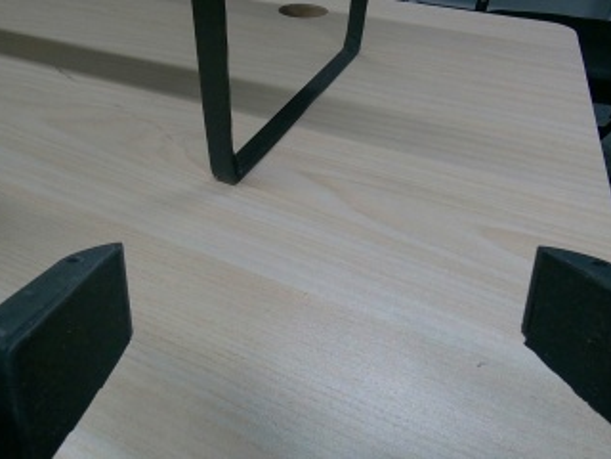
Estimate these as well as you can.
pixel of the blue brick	not in the image
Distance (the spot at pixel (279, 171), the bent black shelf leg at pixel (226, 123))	3.0 centimetres
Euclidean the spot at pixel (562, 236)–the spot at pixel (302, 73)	13.9 centimetres
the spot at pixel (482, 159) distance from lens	15.7 centimetres
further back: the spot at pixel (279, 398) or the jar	not in the image
